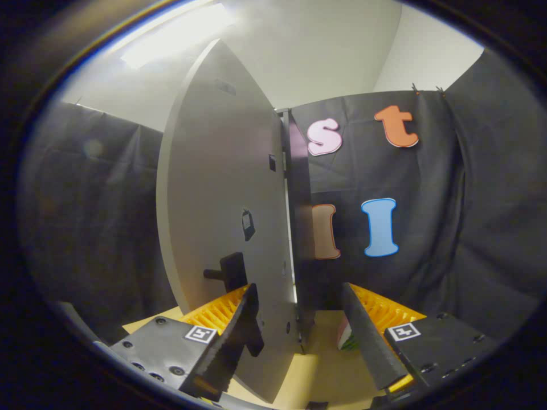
* **the spot at (265,281) depth (from camera):** 30.0 cm
* **range to the spot at (404,251):** 63.0 cm
* **the cabinet door at (220,216) observed depth:** 21.0 cm
* **the spot at (342,219) distance from viewpoint:** 76.4 cm
* **sensor-to-spot at (434,185) distance:** 55.5 cm
* **depth to the spot at (363,261):** 72.2 cm
* **line length the spot at (363,261) to the cabinet door at (220,216):** 73.8 cm
